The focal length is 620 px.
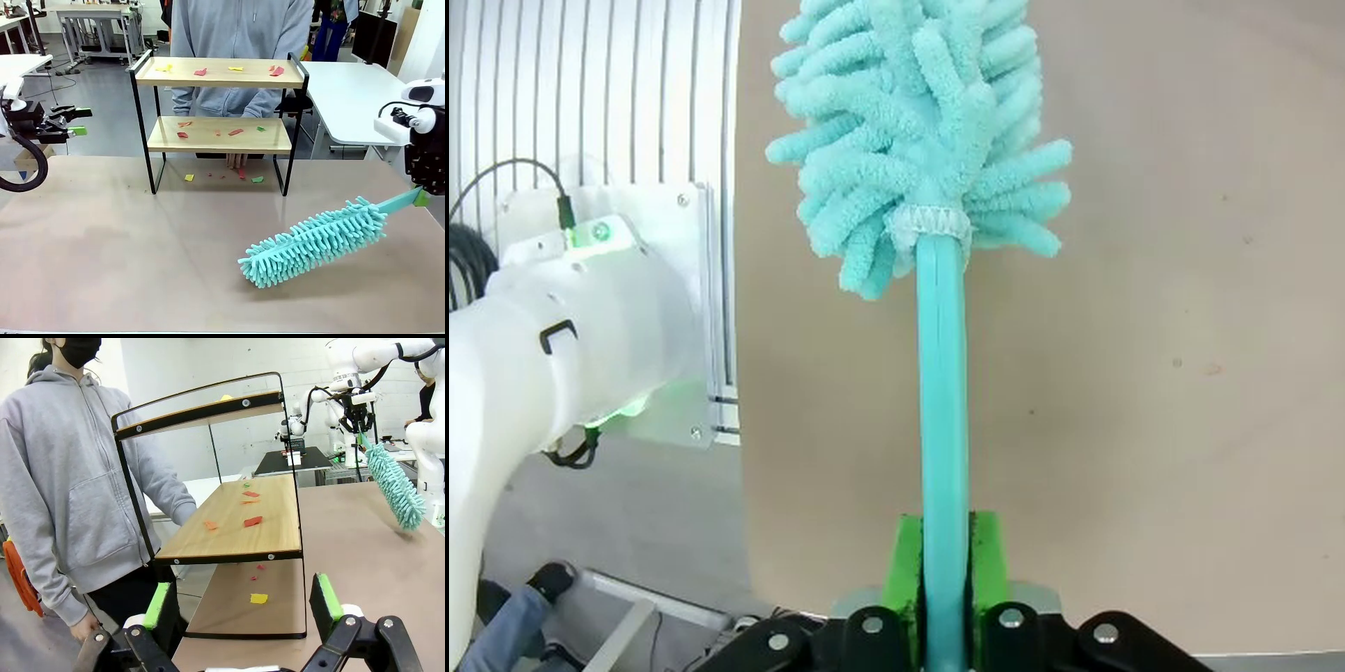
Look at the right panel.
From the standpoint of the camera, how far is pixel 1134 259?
0.322 m

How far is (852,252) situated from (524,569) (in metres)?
2.138

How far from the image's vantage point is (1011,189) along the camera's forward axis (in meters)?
0.137

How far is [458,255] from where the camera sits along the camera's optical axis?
0.543 m

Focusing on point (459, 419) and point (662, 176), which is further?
point (662, 176)

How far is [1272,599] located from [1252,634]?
3.7 centimetres

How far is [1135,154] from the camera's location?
1.004 feet

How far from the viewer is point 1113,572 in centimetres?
38.0

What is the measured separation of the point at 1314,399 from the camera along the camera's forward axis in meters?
0.322

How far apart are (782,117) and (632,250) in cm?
22.5

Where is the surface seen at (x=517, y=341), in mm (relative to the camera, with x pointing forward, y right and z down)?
(340, -240, 1)

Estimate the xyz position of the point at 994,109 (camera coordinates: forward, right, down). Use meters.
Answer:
(0.128, 0.021, -0.050)

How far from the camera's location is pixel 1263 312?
0.315m

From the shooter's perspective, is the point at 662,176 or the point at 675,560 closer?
the point at 662,176

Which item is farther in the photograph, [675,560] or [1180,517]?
[675,560]

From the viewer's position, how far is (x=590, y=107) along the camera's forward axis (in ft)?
1.602

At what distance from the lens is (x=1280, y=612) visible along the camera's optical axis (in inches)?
14.47

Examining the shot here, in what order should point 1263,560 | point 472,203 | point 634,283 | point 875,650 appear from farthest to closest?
1. point 472,203
2. point 634,283
3. point 1263,560
4. point 875,650

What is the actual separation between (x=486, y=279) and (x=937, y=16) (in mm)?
602

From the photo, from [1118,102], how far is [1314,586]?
1.204 feet

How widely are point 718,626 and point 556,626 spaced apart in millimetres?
695

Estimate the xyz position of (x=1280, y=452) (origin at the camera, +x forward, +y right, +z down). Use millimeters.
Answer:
(336, 244, 72)

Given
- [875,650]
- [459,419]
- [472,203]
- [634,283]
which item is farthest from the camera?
[472,203]
